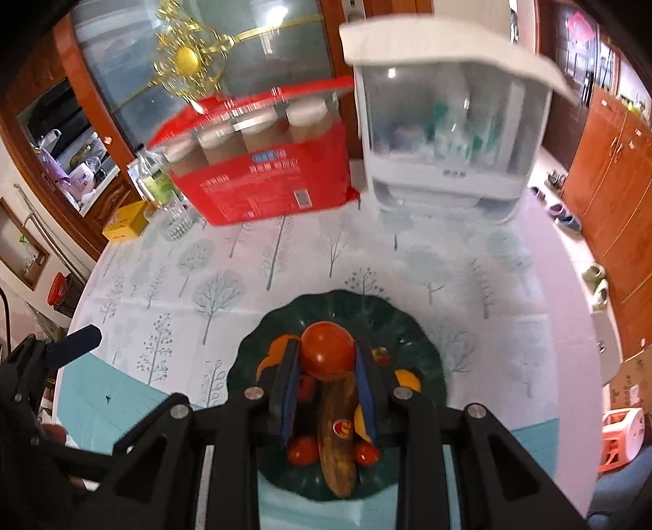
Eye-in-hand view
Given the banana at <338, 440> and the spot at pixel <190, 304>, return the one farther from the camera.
Of the two, the banana at <338, 440> and the spot at pixel <190, 304>, the farther is the spot at pixel <190, 304>.
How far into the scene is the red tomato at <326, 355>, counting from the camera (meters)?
The range from the camera to the red tomato at <326, 355> is 0.109 m.
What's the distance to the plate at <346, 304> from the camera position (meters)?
The plate at <346, 304> has a depth from the camera of 0.294 m.
